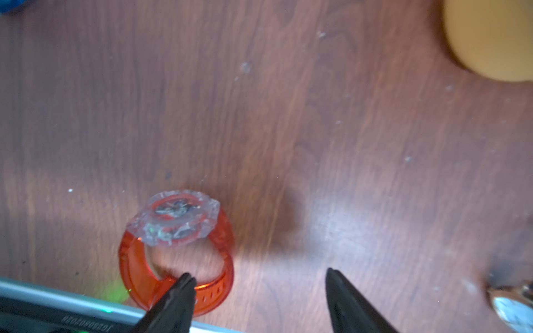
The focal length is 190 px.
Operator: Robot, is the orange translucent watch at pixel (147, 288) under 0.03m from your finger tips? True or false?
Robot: false
